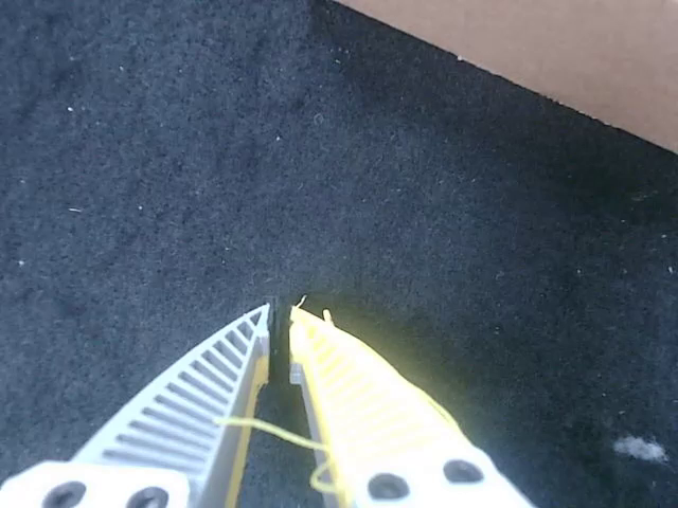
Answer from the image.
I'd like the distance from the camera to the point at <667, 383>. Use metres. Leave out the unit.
0.137

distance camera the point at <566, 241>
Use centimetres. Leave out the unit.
13.9

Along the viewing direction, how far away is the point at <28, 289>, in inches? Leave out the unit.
5.2

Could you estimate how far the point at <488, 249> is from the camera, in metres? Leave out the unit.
0.138

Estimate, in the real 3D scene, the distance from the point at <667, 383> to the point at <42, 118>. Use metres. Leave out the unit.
0.193

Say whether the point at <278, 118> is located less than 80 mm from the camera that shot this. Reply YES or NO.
NO

